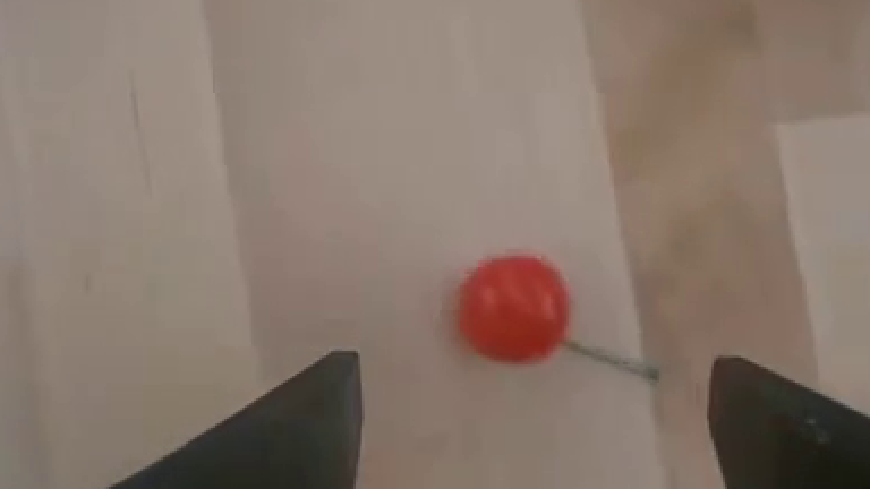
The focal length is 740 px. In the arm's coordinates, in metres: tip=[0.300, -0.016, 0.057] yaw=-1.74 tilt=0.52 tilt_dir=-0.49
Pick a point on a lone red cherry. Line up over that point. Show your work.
Lone red cherry: pixel (515, 311)
Where the gripper would land: (461, 394)
Offset right in the image ≈ 0.011 m
Offset up in the image ≈ 0.019 m
Image right, in the arm's axes = (cos(yaw), sin(yaw)) = (cos(-1.74), sin(-1.74)) = (-0.168, -0.986)
Image up, in the arm's axes = (-sin(yaw), cos(yaw)) = (0.986, -0.168)
Move = offset right × image right + offset up × image up = 0.011 × (-0.168, -0.986) + 0.019 × (0.986, -0.168) = (0.017, -0.014) m
Goal = tip + move = (0.300, -0.016) + (0.017, -0.014) = (0.317, -0.030) m
Distance to move = √(0.017² + (-0.014)²) = 0.022 m
Already lined up (within 0.02 m)? 0.022 ≥ 0.02, so no
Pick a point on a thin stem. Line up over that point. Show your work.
Thin stem: pixel (617, 361)
Where the gripper would land: (461, 394)
Offset right in the image ≈ 0.040 m
Offset up in the image ≈ 0.008 m
Image right, in the arm's axes = (cos(yaw), sin(yaw)) = (cos(-1.74), sin(-1.74)) = (-0.168, -0.986)
Image up, in the arm's axes = (-sin(yaw), cos(yaw)) = (0.986, -0.168)
Move = offset right × image right + offset up × image up = 0.040 × (-0.168, -0.986) + 0.008 × (0.986, -0.168) = (0.001, -0.041) m
Goal = tip + move = (0.300, -0.016) + (0.001, -0.041) = (0.301, -0.057) m
Distance to move = √(0.001² + (-0.041)²) = 0.041 m
Already lined up (within 0.02 m)? 0.041 ≥ 0.02, so no
